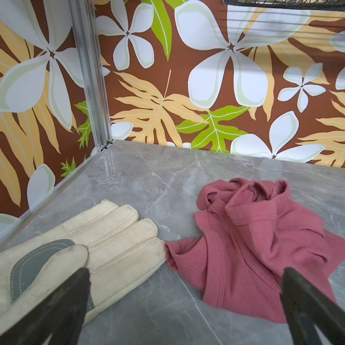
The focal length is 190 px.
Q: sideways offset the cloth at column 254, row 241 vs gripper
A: right 7.2 centimetres
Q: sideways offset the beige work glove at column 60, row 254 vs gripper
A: left 14.2 centimetres
